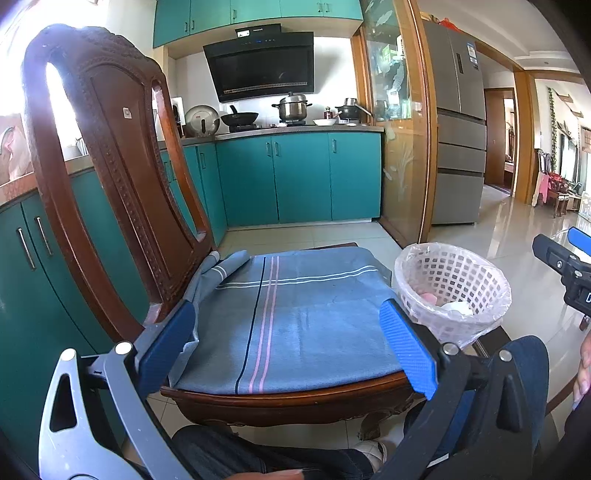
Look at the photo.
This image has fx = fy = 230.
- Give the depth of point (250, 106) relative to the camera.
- 1.83 m
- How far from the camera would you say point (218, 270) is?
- 0.48 m
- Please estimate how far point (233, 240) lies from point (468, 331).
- 1.61 m
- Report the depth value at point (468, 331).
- 0.26 m
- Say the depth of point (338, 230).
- 1.73 m
